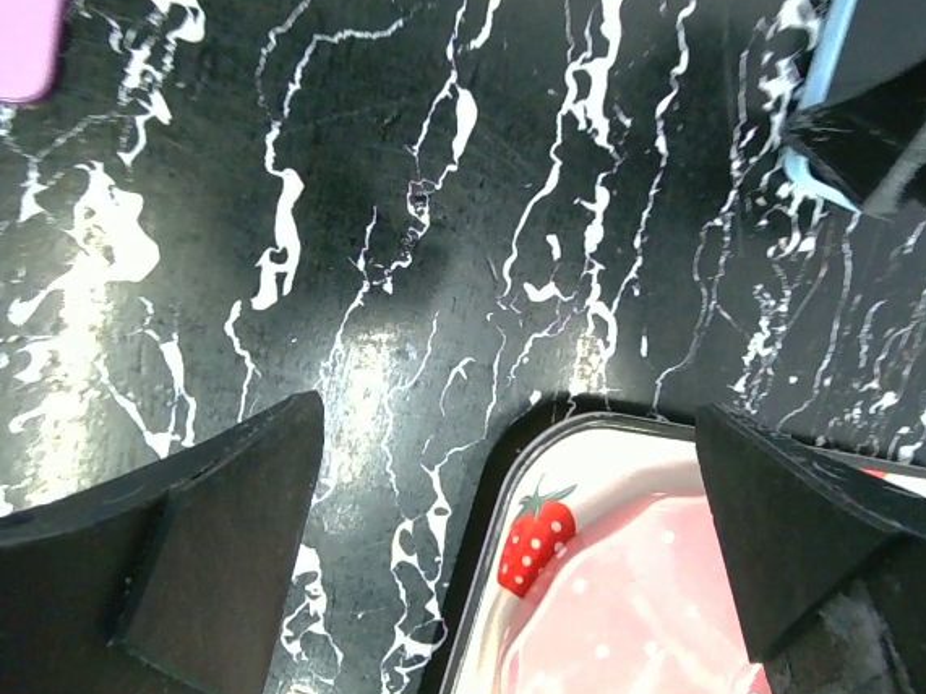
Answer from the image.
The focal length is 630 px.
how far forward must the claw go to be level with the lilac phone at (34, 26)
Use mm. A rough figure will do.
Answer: 105 mm.
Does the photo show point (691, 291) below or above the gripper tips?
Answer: Above.
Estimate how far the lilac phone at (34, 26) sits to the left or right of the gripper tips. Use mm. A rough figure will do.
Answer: Left by 143 mm.
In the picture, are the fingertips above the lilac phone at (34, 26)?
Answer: No.
